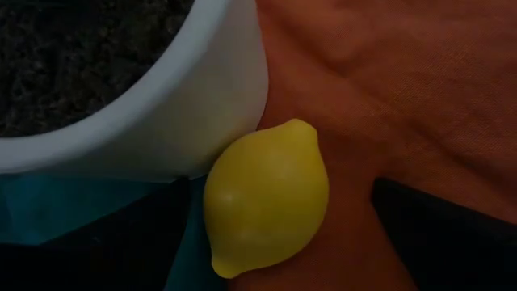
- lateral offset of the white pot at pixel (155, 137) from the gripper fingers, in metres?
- Left by 0.034 metres
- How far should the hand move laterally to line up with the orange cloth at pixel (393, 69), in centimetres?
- Right by 3.9 centimetres
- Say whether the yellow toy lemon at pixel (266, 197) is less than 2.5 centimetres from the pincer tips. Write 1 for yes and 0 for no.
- 0
